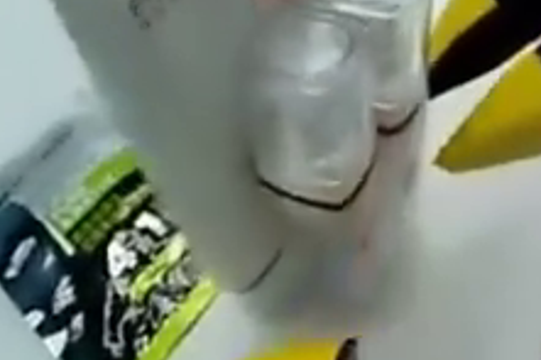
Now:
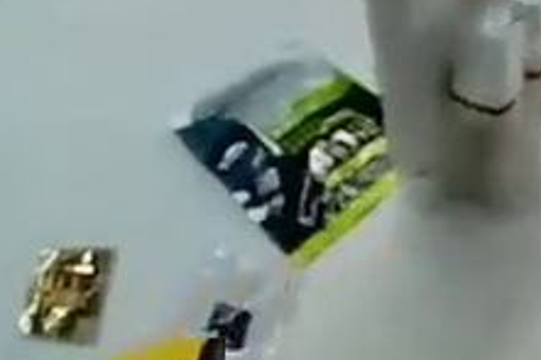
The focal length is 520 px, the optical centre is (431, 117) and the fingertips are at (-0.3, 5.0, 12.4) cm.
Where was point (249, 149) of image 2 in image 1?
[38, 247]
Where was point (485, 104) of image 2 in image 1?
[306, 195]
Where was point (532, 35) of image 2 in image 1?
[382, 71]
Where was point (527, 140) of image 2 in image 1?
[387, 220]
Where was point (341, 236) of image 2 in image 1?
out of view
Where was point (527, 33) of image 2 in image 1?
[374, 67]
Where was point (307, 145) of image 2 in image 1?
[104, 239]
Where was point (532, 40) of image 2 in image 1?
[383, 78]
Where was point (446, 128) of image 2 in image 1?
[262, 221]
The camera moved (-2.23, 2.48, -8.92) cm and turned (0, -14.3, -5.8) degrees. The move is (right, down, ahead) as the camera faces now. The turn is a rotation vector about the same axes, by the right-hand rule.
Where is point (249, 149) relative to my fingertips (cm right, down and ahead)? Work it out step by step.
Same point in image 1: (38, 247)
Lens distortion: too large to triangulate
Estimated depth: about 32.0 cm
Right of the camera: about -11.7 cm
Down from the camera: about 2.0 cm
From the fingertips = (right, down, depth) - fingertips = (-11.7, 2.0, 32.0) - (-0.3, 5.0, 12.4) = (-11.4, -3.0, 19.6) cm
Between the fingers? no
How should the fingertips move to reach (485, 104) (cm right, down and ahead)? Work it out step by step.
Same point in image 1: (306, 195)
Lens distortion: small
With the camera's turn undone = (306, 195) rotated by (0, 14.3, 5.8) degrees = (431, 187)
Shift in y = 187 - 104 = 83 px
Pixels from centre = 187 - 117 = 70 px
Depth = (focal length * move down - pixels from centre * move ahead) / shift = (520 * 2.48 - 70 * (-8.92)) / 83 = (1289.6 - (-624.4)) / 83 = 1914 / 83 = 23.1 cm
Right of the camera = (x - centre x) * depth / focal length = (485 - 431) * 23.1 / 520 = 2.4 cm
Down from the camera = (y - centre y) * depth / focal length = (104 - 117) * 23.1 / 520 = -0.6 cm
From the fingertips = (right, down, depth) - fingertips = (2.4, -0.6, 23.1) - (-0.3, 5.0, 12.4) = (2.7, -5.6, 10.7) cm
Between the fingers? no
